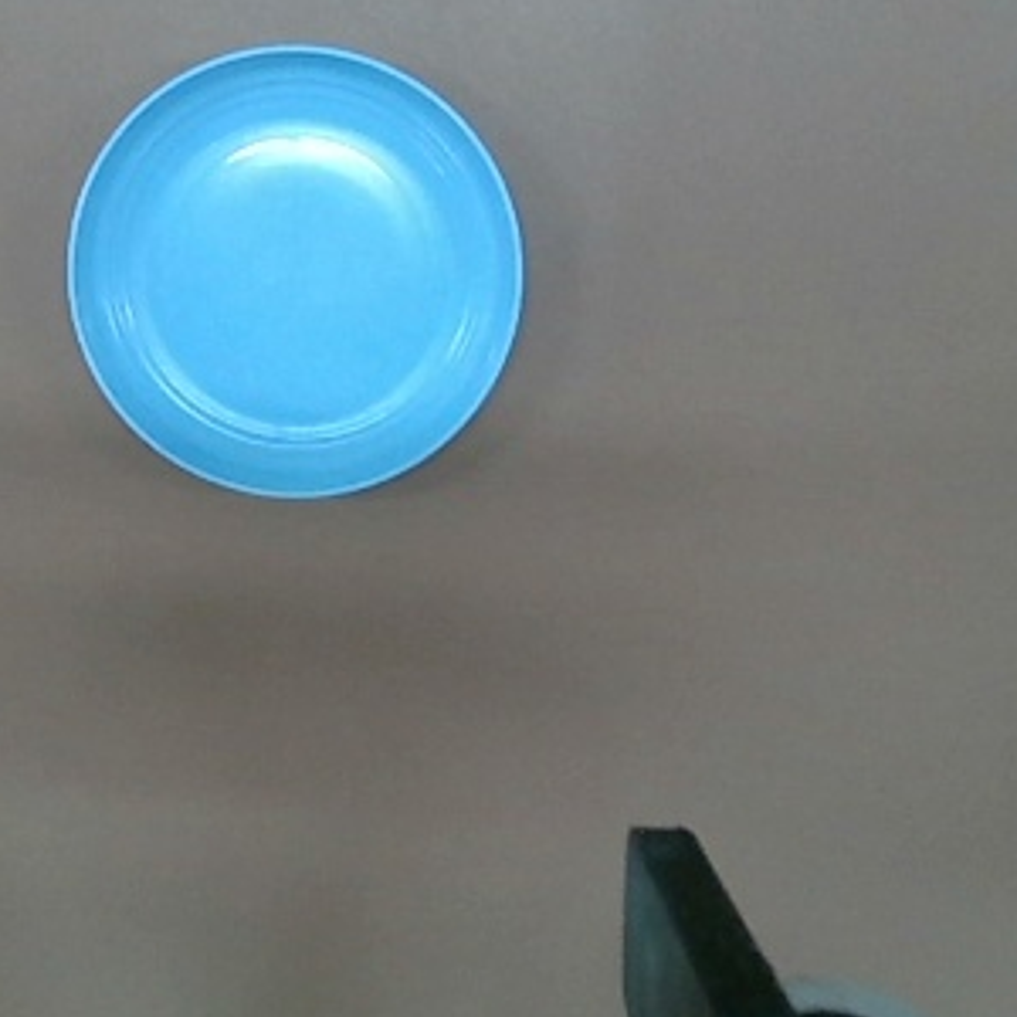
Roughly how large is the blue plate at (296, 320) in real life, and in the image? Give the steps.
True span: about 20.0 cm
Opposite edges: (66, 272), (523, 272)
Apparent span = 523 - 66 = 457 px
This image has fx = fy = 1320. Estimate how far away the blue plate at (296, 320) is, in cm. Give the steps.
Distance = focal length * true span / apparent span = 1320 * 20.0 / 457 = 57.8 cm
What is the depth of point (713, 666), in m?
0.623
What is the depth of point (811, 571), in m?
0.614
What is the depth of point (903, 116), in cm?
57.8
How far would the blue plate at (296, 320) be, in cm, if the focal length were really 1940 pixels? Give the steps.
Distance = focal length * true span / apparent span = 1940 * 20.0 / 457 = 84.9 cm
